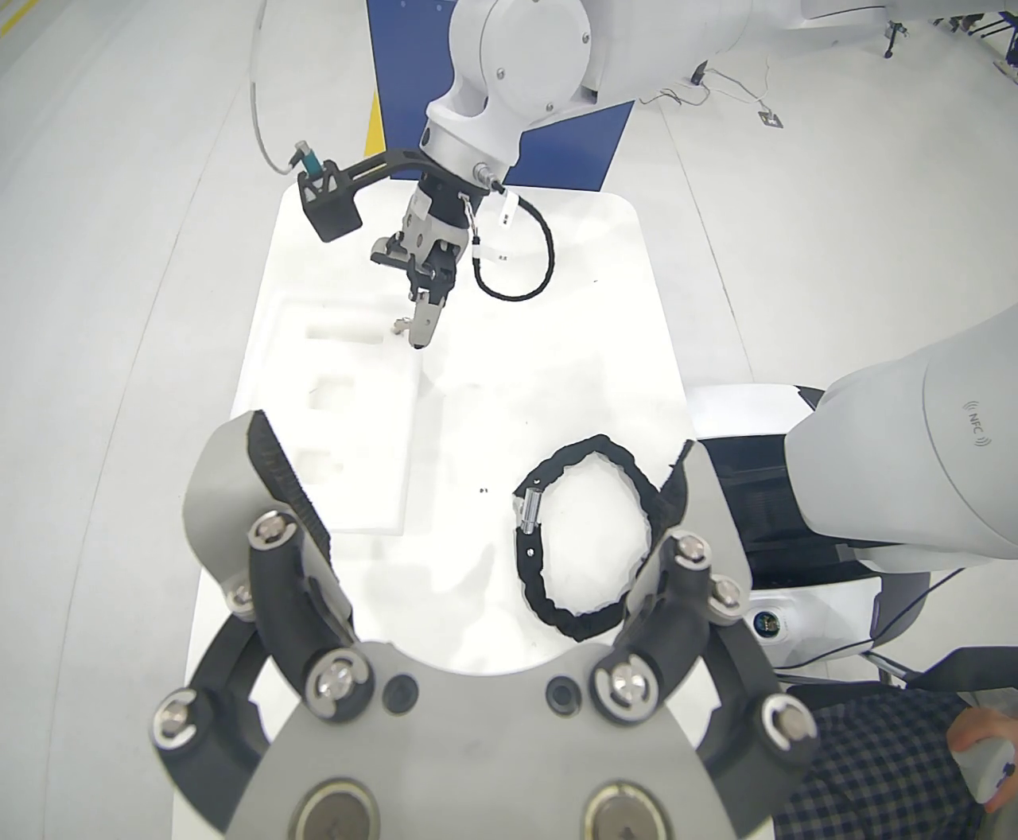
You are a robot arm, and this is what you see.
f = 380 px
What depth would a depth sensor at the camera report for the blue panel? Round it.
The blue panel sits 51 cm from the camera.
